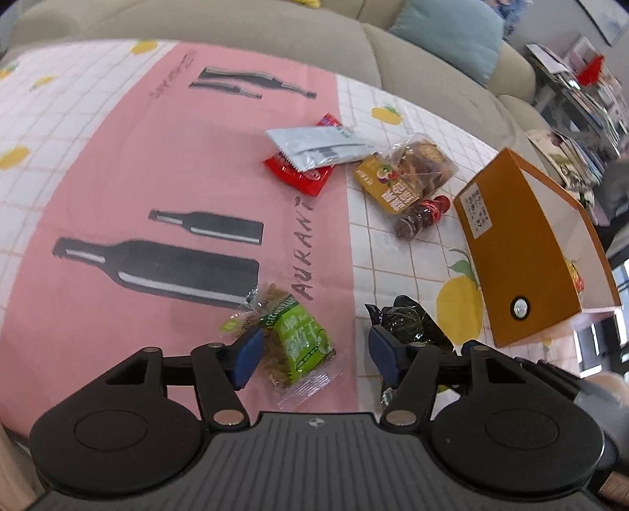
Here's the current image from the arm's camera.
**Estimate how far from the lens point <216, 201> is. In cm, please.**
24.1 centimeters

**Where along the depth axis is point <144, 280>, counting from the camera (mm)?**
188 millimeters

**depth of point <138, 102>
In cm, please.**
26.3 centimeters

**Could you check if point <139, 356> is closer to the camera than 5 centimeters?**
No

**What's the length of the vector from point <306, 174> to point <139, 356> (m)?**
0.227 meters

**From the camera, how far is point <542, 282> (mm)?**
229 millimeters

